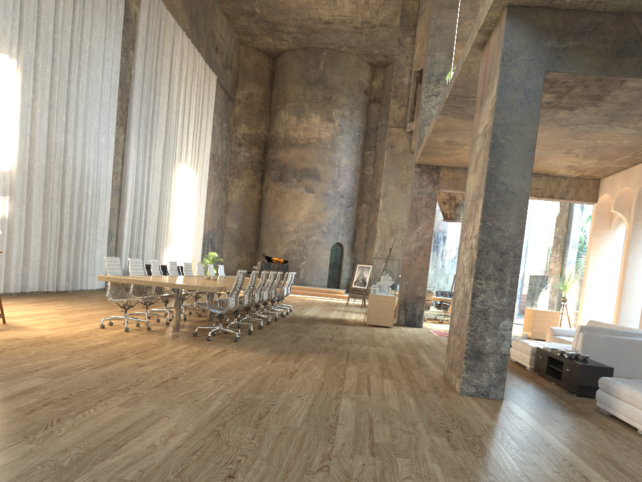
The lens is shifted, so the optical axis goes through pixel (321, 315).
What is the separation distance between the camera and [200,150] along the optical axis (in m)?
21.8

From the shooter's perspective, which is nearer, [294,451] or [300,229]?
[294,451]

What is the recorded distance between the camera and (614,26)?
5283 mm

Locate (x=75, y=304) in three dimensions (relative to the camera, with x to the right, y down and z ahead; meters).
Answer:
(-4.76, -0.21, 10.70)

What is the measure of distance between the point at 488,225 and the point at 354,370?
7.29 feet

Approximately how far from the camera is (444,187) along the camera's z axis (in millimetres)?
12986

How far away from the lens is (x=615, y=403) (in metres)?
5.17

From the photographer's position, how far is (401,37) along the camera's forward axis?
19.6 metres

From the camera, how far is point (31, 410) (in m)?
3.68

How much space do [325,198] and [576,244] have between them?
39.7 feet

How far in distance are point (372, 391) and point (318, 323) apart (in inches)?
257

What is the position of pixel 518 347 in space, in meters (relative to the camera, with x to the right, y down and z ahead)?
(3.01, 0.49, 8.42)

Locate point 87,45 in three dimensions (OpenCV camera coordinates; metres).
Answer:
(-5.40, -6.24, 12.75)

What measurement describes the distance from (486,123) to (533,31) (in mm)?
911

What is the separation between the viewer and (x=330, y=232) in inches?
1061

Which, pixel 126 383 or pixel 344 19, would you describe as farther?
pixel 344 19

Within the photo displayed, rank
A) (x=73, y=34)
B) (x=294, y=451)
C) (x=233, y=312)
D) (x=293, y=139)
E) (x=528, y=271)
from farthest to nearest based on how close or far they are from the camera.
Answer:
1. (x=528, y=271)
2. (x=293, y=139)
3. (x=73, y=34)
4. (x=233, y=312)
5. (x=294, y=451)

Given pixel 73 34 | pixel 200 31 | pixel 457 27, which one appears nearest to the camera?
pixel 73 34

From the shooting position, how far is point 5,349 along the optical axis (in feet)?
18.4

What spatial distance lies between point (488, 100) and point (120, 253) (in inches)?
489

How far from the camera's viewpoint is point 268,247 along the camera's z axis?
2756 cm

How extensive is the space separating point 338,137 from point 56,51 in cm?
1661

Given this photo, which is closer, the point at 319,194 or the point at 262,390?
the point at 262,390
